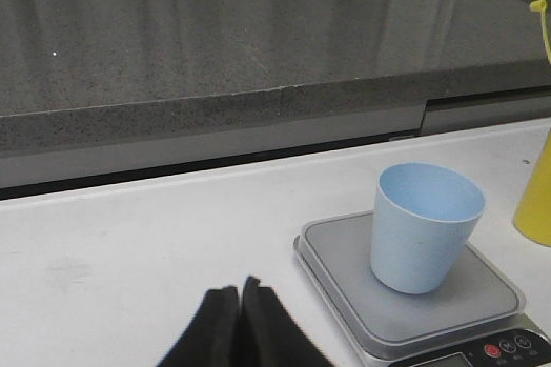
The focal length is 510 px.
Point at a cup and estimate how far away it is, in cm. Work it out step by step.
Location: (430, 207)
Edge pixels: (386, 285), (444, 167)
Span in the image = √((444 − 386)² + (285 − 167)²) = 131 px
Actual span ≈ 10.3 cm
Distance from the camera = focal length × actual span / span in the image = 510 × 10.3 / 131 = 40.1 cm
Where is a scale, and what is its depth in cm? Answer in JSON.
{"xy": [455, 358], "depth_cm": 37.9}
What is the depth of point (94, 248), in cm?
49.2
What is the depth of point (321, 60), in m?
0.65
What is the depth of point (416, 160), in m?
0.64
